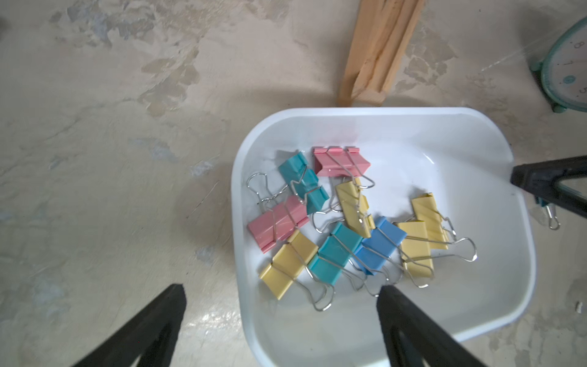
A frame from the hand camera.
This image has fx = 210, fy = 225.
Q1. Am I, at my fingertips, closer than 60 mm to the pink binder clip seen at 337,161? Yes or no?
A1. no

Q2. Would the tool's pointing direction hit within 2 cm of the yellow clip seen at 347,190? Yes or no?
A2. no

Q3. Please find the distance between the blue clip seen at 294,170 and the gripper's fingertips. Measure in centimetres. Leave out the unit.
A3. 10.4

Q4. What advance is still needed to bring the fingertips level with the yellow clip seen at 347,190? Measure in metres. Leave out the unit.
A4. 0.104

